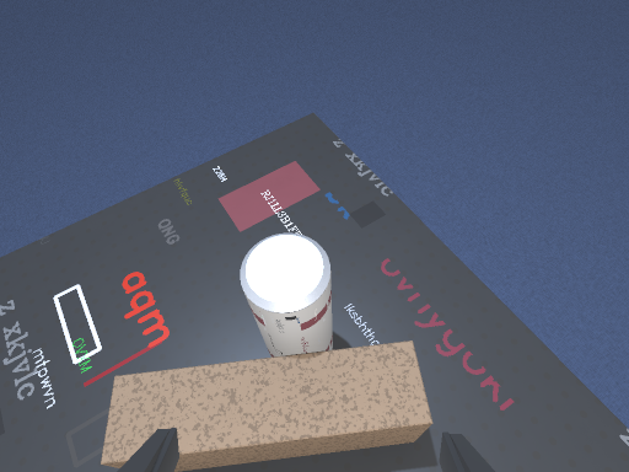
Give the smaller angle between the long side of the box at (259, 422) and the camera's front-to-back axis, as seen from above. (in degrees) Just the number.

88

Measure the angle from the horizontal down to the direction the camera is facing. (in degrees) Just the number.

56

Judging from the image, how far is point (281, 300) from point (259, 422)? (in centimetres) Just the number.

7.9

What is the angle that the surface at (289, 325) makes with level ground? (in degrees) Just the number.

90

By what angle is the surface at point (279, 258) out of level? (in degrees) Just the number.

0

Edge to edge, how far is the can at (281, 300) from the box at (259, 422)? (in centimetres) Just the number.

0.5

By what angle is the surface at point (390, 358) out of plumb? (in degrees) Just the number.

90

